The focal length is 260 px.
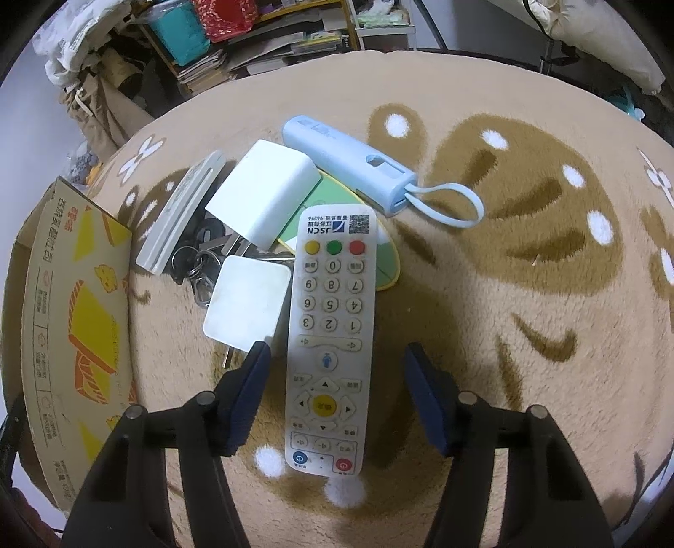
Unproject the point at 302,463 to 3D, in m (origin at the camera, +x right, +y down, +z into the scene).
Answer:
(-0.017, 0.098, 0.114)

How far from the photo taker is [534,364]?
10.8 cm

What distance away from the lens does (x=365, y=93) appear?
0.647 ft

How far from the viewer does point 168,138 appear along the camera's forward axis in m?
0.26

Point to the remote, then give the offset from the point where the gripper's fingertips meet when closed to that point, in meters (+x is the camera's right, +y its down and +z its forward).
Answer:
(330, 337), offset (-0.003, -0.009, -0.006)

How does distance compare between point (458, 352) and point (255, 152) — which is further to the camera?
point (255, 152)

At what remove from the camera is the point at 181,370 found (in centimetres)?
15.2

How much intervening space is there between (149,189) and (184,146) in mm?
64

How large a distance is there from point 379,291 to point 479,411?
0.09 metres

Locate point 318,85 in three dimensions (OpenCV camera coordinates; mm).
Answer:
(-17, -207, 219)

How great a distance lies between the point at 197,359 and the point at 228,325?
0.05 m

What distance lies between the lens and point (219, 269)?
6.15 inches

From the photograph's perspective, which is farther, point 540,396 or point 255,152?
point 255,152

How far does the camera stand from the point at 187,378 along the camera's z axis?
149 millimetres

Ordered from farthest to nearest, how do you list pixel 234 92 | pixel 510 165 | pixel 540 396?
pixel 234 92, pixel 510 165, pixel 540 396

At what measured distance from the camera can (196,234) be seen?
178 mm

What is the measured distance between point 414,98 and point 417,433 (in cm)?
25.3

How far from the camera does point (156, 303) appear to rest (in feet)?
0.57
